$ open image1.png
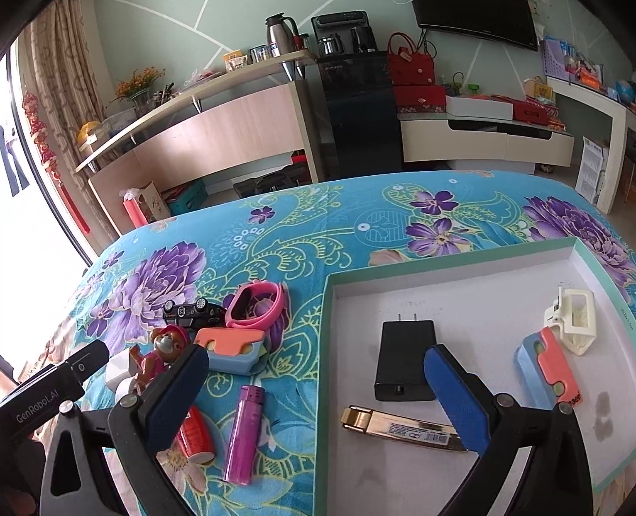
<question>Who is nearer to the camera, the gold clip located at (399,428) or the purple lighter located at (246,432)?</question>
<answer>gold clip</answer>
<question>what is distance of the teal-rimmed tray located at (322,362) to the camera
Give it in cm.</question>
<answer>16.1</answer>
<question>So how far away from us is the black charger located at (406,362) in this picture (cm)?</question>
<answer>14.1</answer>
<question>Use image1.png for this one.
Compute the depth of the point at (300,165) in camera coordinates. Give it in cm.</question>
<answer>135.7</answer>
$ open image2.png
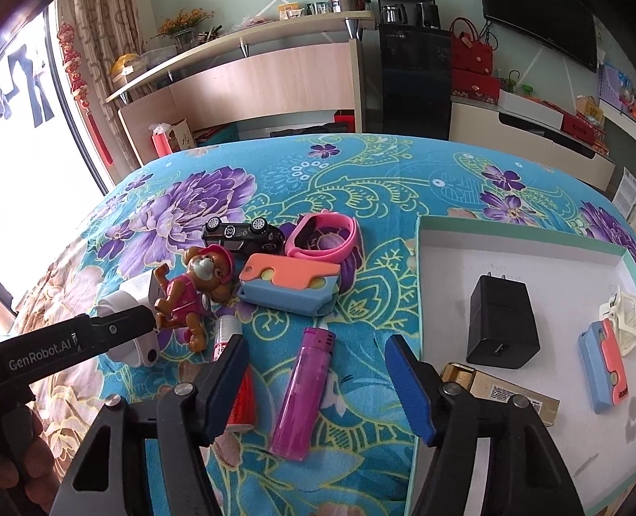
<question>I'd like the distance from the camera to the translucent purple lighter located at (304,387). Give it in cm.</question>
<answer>12.6</answer>
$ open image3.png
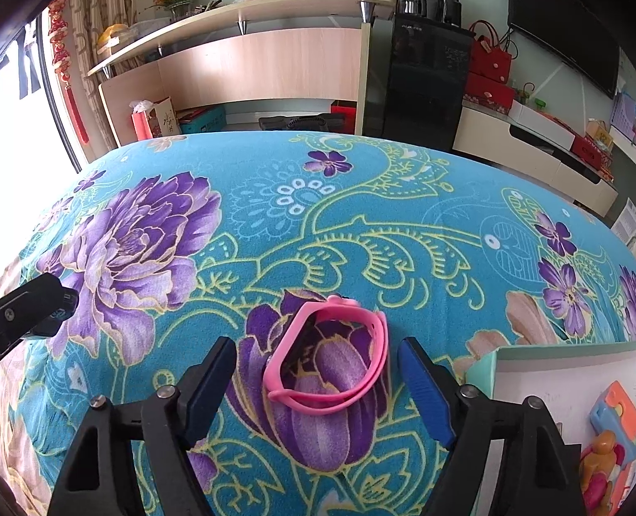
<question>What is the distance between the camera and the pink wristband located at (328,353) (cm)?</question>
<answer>12.2</answer>
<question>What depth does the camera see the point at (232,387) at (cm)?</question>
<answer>10.8</answer>
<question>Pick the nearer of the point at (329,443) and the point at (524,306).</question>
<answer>point at (329,443)</answer>
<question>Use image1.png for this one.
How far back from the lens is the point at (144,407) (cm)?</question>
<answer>5.6</answer>
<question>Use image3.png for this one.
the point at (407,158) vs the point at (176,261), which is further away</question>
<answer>point at (407,158)</answer>
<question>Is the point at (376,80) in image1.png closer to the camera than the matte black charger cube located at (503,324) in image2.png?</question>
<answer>No</answer>
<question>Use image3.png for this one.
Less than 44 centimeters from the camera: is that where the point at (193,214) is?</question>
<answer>Yes</answer>
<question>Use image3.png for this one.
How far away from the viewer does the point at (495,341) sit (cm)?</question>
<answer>11.8</answer>
